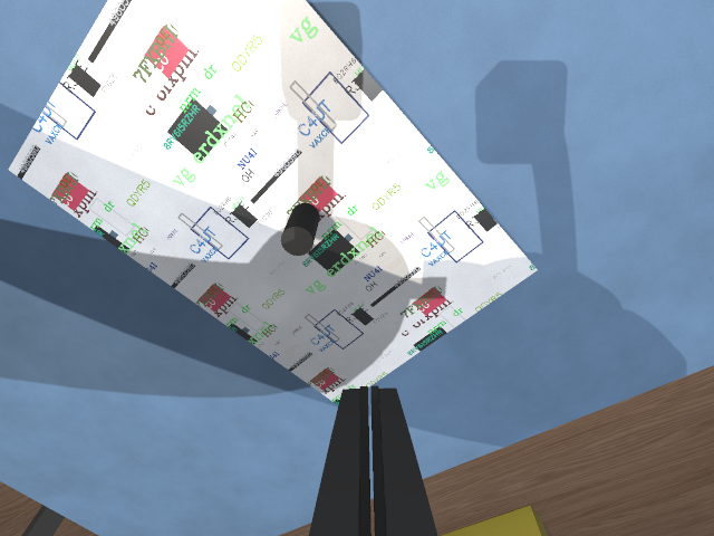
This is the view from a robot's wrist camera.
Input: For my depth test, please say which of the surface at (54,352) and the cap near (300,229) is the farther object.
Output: Given the surface at (54,352) and the cap near (300,229), the farther one from the lens is the surface at (54,352).
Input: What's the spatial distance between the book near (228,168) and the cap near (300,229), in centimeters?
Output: Measured point to point, the book near (228,168) and the cap near (300,229) are 5.4 centimeters apart.
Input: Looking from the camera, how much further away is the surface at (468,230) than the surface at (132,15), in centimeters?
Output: The additional distance from the camera to the surface at (468,230), beyond the surface at (132,15), is 4.6 centimeters.
